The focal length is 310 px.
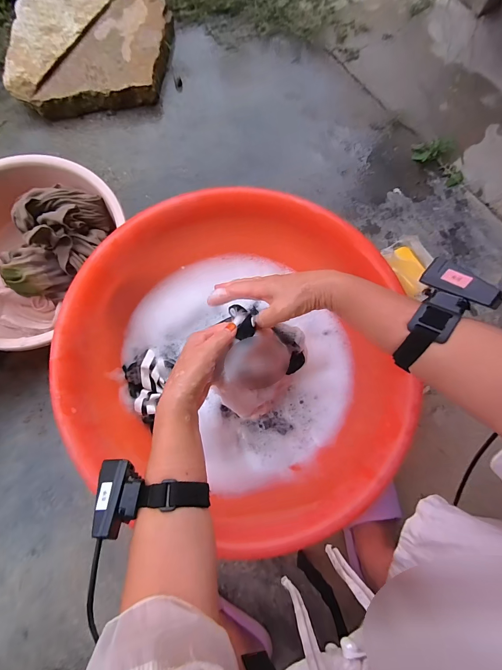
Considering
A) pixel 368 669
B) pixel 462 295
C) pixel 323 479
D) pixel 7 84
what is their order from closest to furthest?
pixel 368 669 < pixel 462 295 < pixel 323 479 < pixel 7 84

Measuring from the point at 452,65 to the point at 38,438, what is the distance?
3.969 ft

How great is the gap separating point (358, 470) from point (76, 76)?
3.274 feet

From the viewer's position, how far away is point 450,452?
58.1 cm

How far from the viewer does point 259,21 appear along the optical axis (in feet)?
2.80

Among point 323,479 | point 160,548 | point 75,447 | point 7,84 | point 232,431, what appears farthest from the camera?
point 7,84

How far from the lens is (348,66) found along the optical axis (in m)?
0.82

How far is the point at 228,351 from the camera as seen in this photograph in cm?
38.8

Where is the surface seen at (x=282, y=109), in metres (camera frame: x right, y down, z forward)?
(0.072, -0.529, 0.786)

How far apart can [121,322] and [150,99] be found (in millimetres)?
578

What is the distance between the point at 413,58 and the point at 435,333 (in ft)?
2.75

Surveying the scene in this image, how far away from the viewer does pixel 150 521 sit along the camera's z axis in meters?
0.27

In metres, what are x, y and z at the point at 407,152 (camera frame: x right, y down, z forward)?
(0.356, -0.413, 0.765)

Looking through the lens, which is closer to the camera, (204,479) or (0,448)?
(204,479)

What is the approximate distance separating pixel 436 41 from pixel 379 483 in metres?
0.98

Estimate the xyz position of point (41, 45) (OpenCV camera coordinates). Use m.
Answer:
(-0.485, -0.656, 0.741)

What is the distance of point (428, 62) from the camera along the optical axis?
79.4cm

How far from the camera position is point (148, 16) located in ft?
2.62

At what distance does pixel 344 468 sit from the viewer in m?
0.46

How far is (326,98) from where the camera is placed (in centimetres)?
79.4

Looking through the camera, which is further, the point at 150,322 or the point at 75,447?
the point at 150,322

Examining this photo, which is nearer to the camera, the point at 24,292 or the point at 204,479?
the point at 204,479

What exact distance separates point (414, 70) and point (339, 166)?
30.9cm
